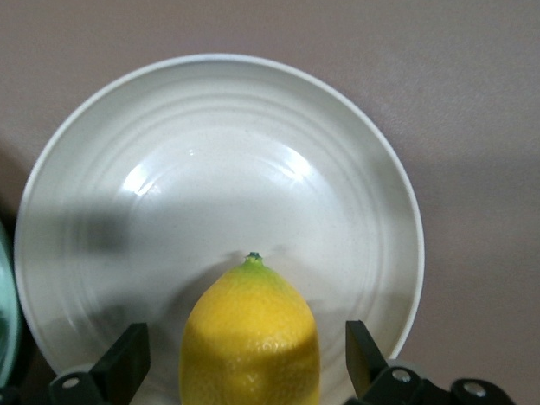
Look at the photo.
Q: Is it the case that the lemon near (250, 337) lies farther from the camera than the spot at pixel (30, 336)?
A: nope
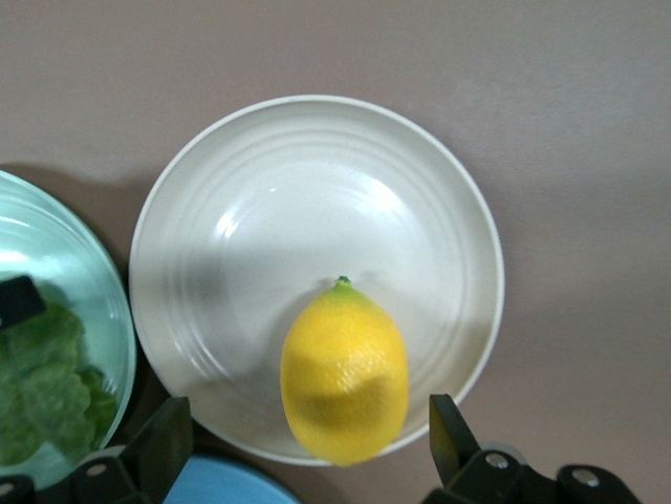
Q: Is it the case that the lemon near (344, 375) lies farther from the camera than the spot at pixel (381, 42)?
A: nope
